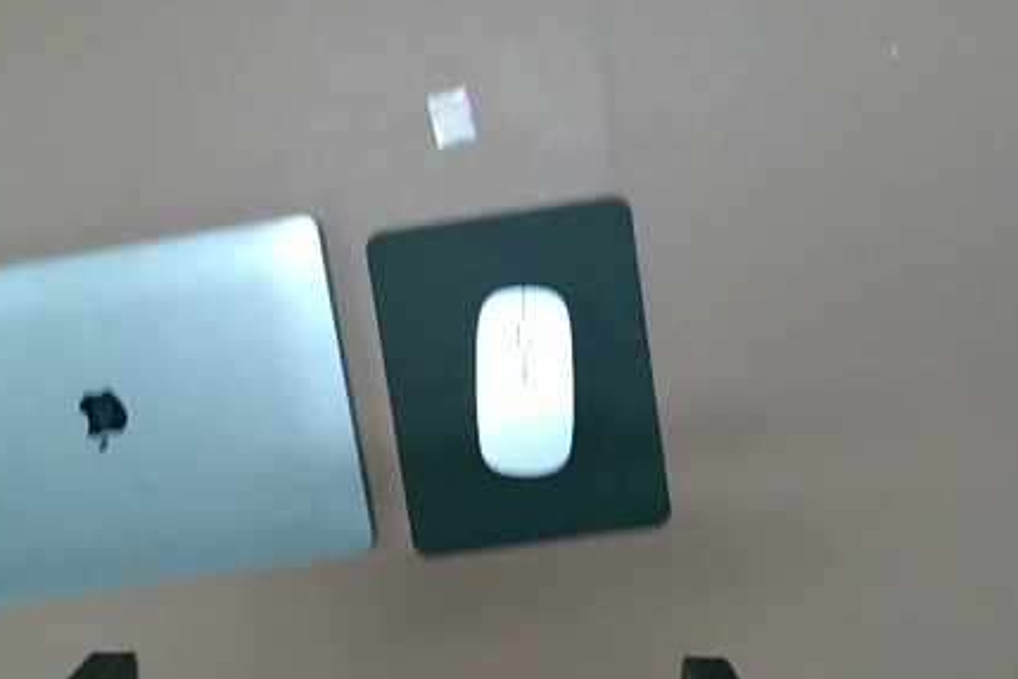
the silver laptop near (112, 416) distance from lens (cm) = 57.6
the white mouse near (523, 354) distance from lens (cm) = 55.0
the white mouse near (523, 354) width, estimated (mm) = 57
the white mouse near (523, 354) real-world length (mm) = 116
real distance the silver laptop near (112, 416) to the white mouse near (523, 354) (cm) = 26.0
